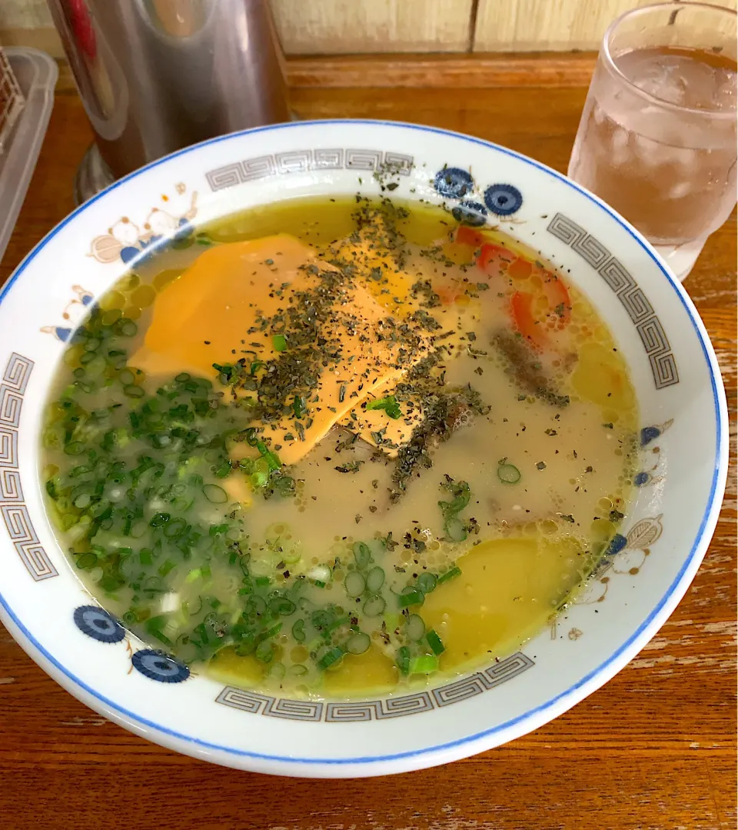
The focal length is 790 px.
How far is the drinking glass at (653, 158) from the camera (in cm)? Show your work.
Edges: (735, 10), (670, 268)
Actual size: about 9.5 cm
Apparent size = sqrt((735 - 670)^2 + (268 - 10)^2) = 266 px
Depth = focal length * actual size / apparent size = 790 * 9.5 / 266 = 28.2 cm
